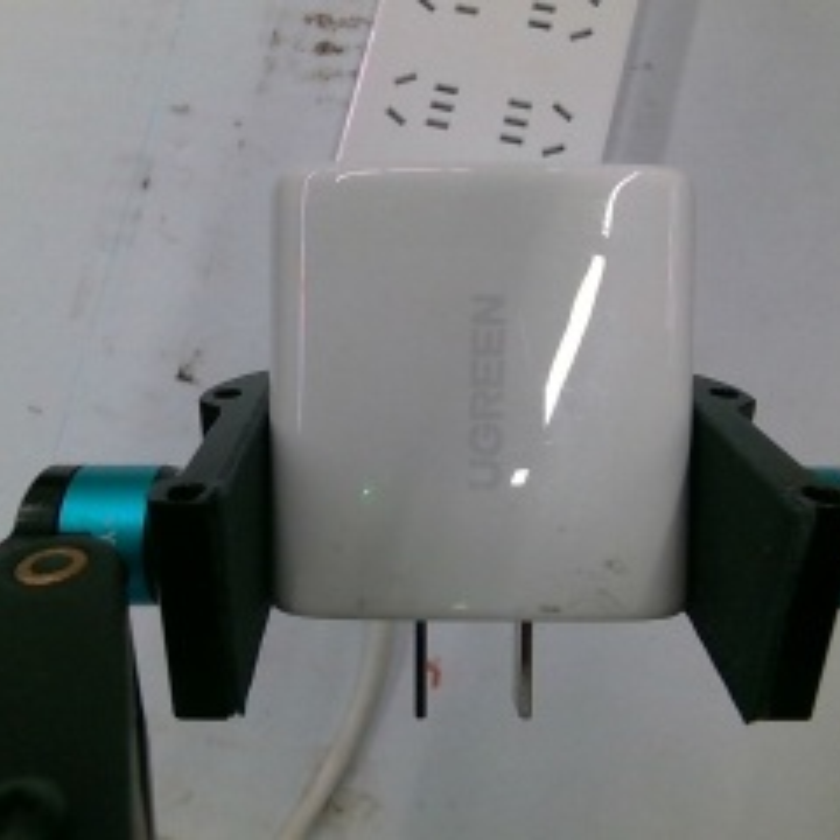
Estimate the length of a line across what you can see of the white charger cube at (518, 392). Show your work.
True size: about 4.8 cm
Endpoints: (274, 392), (687, 392)
Apparent size = 687 - 274 = 413 px
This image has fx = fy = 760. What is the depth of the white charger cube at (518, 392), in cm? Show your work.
Depth = focal length * true size / apparent size = 760 * 4.8 / 413 = 8.8 cm
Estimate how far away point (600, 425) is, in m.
0.087
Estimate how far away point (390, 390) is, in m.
0.086
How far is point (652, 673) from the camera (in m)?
0.258
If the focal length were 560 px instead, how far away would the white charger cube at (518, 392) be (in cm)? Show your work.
Depth = focal length * true size / apparent size = 560 * 4.8 / 413 = 6.5 cm
